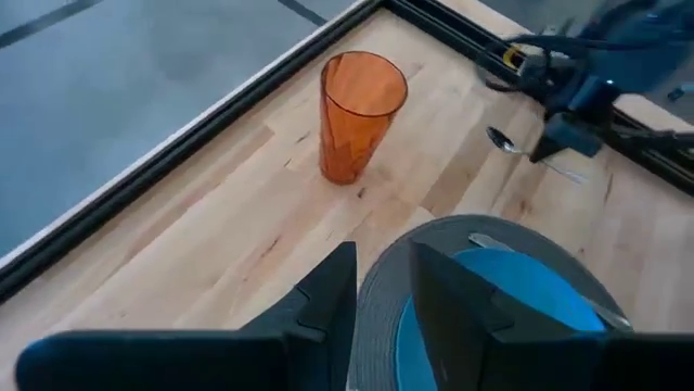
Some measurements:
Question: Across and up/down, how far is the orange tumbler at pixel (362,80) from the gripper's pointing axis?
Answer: Move 4 millimeters right and 45 millimeters up.

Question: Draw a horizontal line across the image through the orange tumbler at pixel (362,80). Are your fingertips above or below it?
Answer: The fingertips appear below the orange tumbler at pixel (362,80) in the image.

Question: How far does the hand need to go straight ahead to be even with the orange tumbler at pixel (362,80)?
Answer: Around 330 millimeters forward.

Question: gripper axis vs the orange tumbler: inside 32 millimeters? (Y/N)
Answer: N

